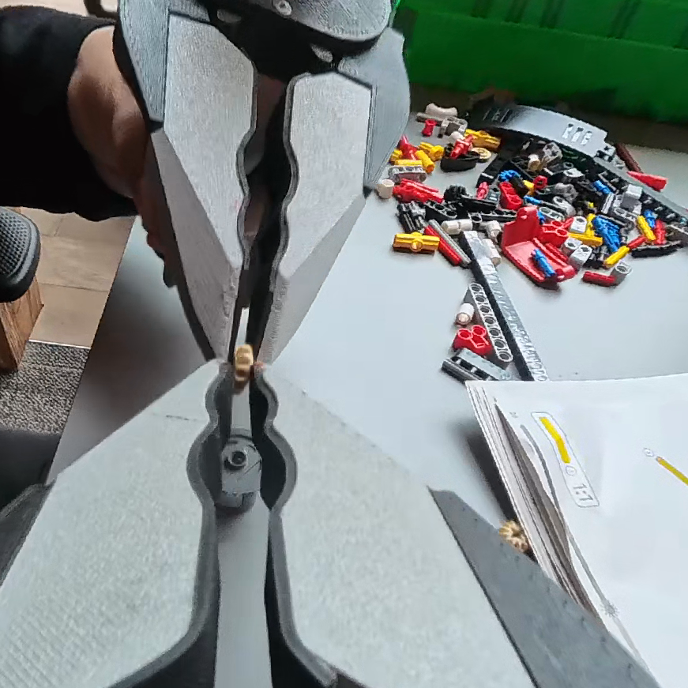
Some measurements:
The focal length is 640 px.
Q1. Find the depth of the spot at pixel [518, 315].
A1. I'd say 13.5 inches.

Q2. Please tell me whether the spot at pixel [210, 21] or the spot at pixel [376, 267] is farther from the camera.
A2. The spot at pixel [376, 267] is further away.

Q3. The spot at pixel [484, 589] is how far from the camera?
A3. Maybe 3.1 inches.

